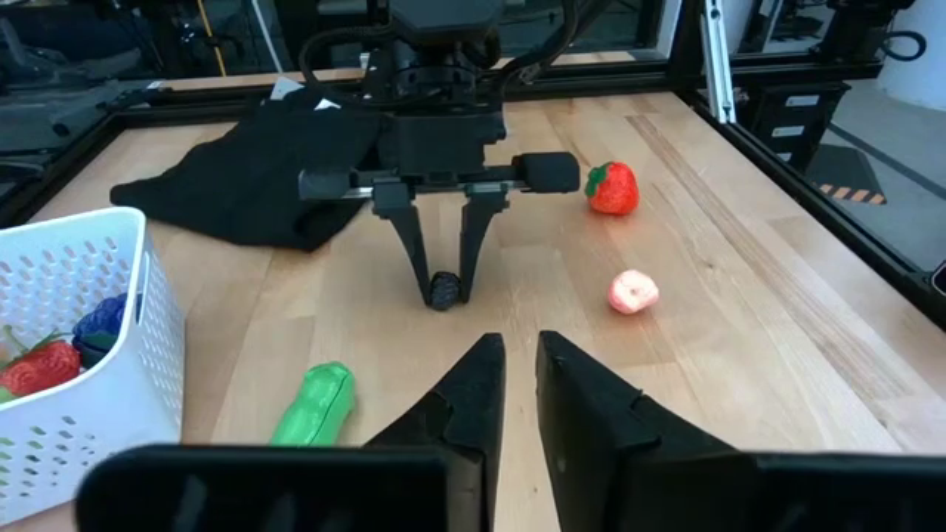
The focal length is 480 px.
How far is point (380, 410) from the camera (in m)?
0.279
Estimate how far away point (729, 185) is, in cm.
46.1
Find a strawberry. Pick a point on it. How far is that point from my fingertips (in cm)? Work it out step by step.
Where the fingertips would meet: at (521, 354), depth: about 11.0 cm
Strawberry: at (612, 192), depth: about 40.4 cm
Ahead = object depth - fingertip depth = 40.4 - 11.0 = 29.4 cm
Right of the fingertips: about 10.4 cm
Down from the fingertips: about -8.5 cm
Distance = sqrt(ahead^2 + right^2 + down^2) = sqrt(29.4^2 + 10.4^2 + (-8.5)^2) = 32.3 cm
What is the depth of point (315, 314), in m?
0.341
